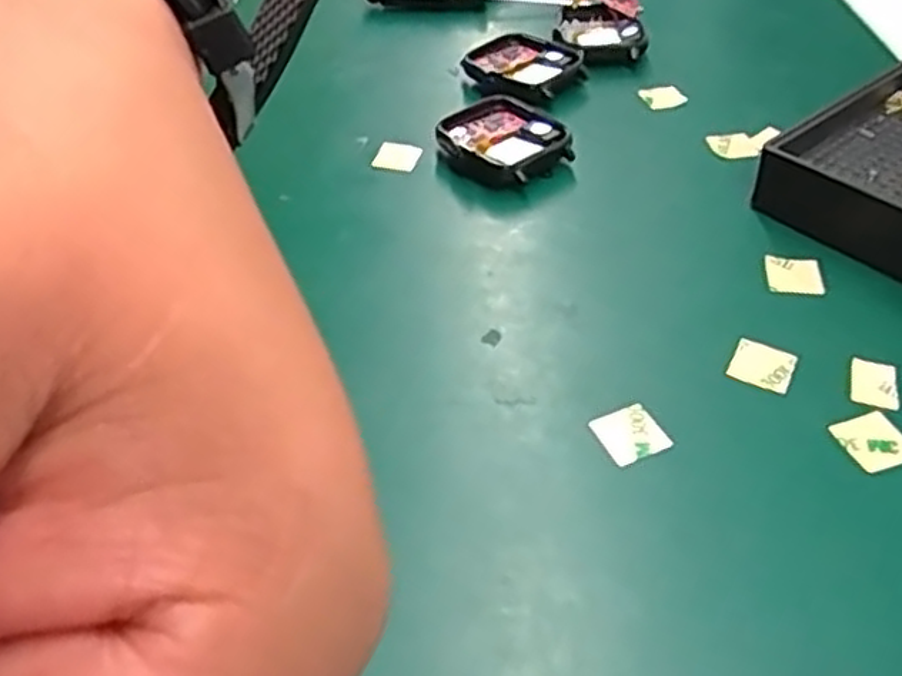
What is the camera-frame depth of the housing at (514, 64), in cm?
36.8
